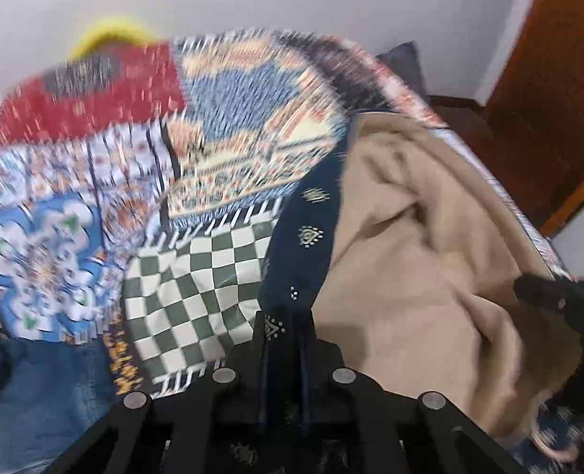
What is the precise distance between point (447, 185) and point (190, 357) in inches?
8.67

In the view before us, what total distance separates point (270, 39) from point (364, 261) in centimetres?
33.7

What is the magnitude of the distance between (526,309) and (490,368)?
0.160 ft

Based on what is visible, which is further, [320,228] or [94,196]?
[94,196]

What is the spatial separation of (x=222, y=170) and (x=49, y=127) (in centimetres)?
19.6

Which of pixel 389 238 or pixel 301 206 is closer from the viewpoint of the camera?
pixel 301 206

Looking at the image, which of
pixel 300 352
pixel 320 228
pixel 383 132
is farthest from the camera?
pixel 383 132

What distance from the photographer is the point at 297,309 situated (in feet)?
0.380

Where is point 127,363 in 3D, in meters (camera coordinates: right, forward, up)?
(-0.111, 0.161, -0.085)

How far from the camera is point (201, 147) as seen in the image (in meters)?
0.247

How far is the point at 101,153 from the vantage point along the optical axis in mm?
223

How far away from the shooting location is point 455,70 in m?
1.309

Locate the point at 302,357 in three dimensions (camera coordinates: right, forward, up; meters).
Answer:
(0.004, 0.089, -0.039)

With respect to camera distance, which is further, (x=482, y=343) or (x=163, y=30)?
(x=163, y=30)

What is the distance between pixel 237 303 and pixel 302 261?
0.209 ft

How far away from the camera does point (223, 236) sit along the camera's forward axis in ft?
0.631

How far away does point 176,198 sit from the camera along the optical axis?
0.213 meters

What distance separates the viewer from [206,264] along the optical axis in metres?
0.179

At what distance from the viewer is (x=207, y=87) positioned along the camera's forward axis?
0.912 ft

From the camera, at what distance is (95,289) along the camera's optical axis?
0.655ft

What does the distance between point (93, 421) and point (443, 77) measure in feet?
6.226

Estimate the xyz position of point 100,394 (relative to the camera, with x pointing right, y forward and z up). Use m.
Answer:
(-0.142, 0.158, -0.116)

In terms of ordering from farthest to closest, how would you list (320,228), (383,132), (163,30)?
(163,30) → (383,132) → (320,228)
